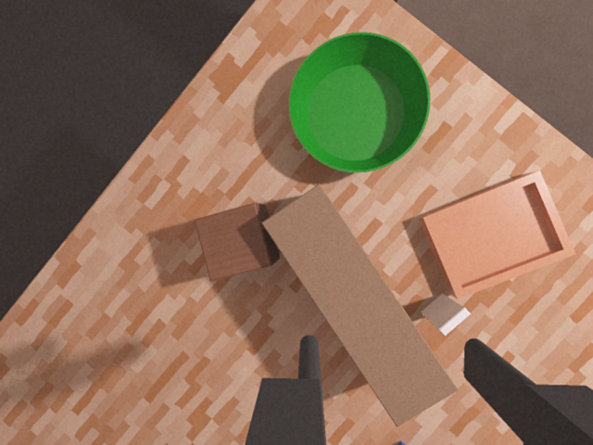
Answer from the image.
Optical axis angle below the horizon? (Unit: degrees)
Approximately 85°

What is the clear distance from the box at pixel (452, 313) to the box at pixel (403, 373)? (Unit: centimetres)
Approximately 1.5 cm

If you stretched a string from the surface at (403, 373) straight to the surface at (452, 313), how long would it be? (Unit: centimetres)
Approximately 6.7 cm

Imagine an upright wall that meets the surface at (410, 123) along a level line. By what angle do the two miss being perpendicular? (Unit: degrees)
Approximately 62°

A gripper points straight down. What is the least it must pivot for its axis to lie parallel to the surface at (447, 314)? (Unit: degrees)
Approximately 0°

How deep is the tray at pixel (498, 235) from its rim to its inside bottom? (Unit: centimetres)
Approximately 0.8 cm

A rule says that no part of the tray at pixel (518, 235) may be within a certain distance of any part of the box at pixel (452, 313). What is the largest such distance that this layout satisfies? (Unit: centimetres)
Approximately 0.5 cm

